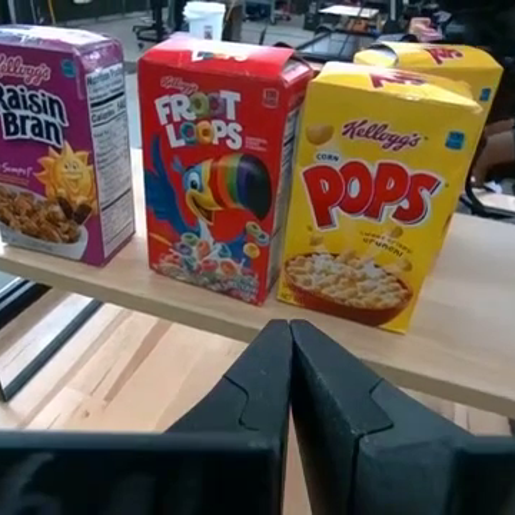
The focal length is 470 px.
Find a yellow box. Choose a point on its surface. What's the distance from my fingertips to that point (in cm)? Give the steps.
Where the fingertips would meet: pixel (293, 342), depth ≈ 11.0 cm
Yellow box: pixel (392, 120), depth ≈ 19.5 cm
Ahead = object depth − fingertip depth = 19.5 − 11.0 = 8.5 cm
Right of the fingertips ≈ 5.0 cm
Down from the fingertips ≈ -7.8 cm
Straight-line distance = √(ahead² + right² + down²) = √(8.5² + 5.0² + (-7.8)²) = 12.6 cm
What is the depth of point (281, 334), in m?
0.095
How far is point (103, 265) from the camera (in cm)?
27.4
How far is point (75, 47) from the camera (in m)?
0.217
